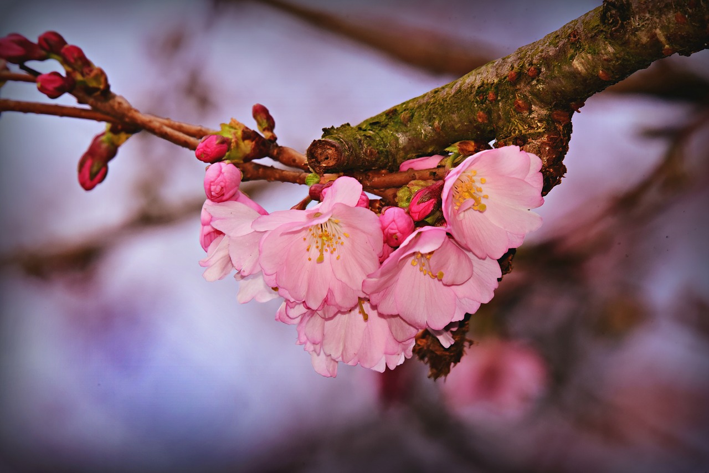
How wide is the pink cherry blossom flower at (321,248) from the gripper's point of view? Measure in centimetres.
The pink cherry blossom flower at (321,248) measures 3.4 centimetres across.

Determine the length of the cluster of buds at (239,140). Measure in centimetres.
Physically, the cluster of buds at (239,140) is about 2.9 centimetres in length.

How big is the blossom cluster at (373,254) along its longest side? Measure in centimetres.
Tip to tip, the blossom cluster at (373,254) measures about 9.4 centimetres.

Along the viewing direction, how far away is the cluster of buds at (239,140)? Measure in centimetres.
The cluster of buds at (239,140) has a depth from the camera of 20.2 centimetres.

